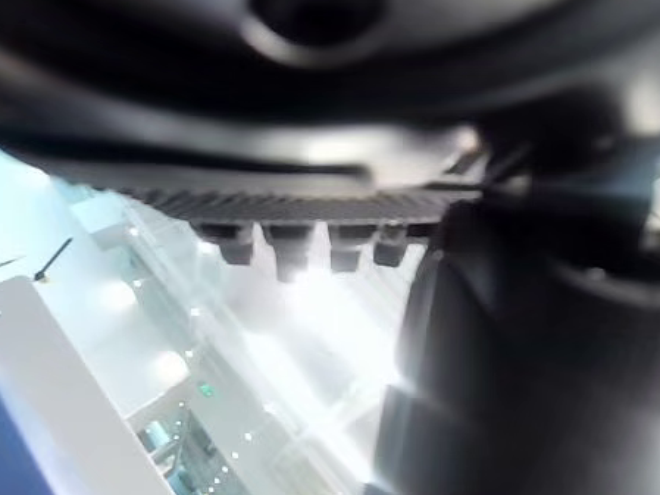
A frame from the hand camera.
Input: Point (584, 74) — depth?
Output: 49 millimetres
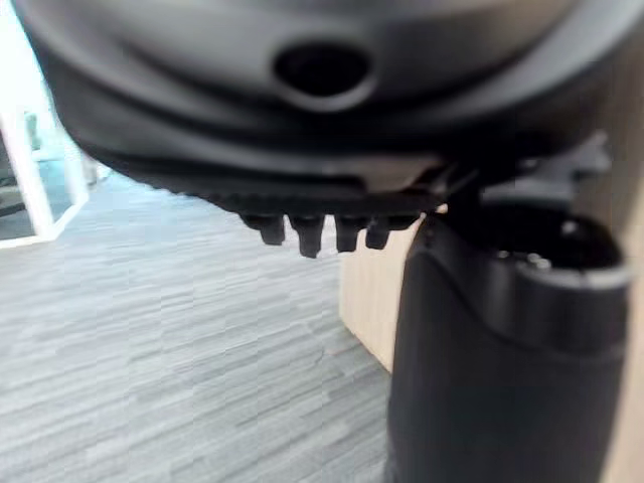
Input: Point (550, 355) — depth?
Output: 60 millimetres
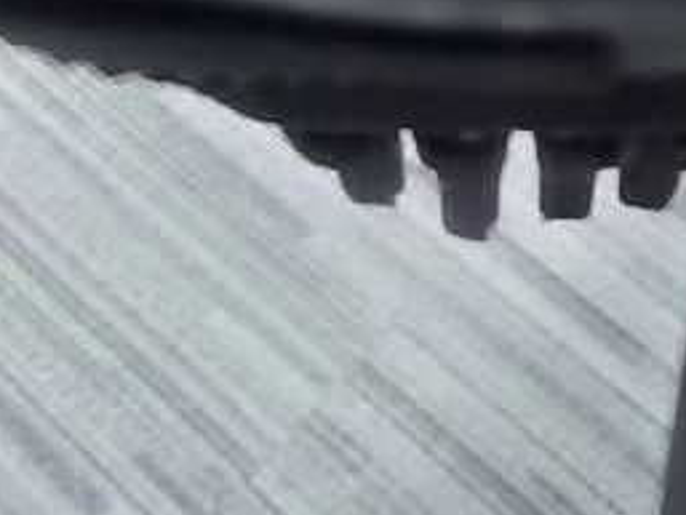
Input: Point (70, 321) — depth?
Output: 544 millimetres
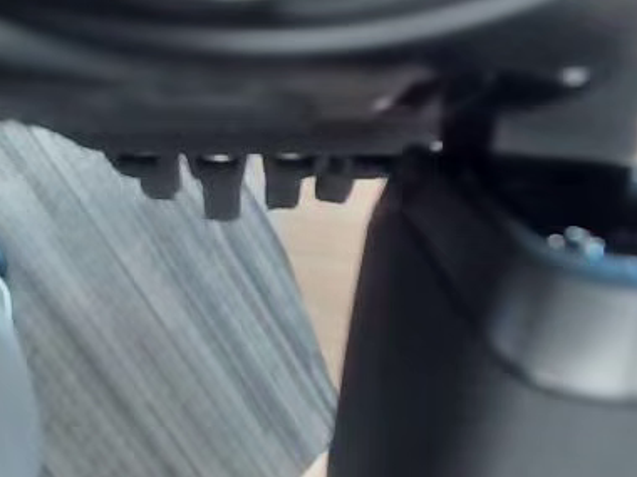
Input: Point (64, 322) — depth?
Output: 506 millimetres
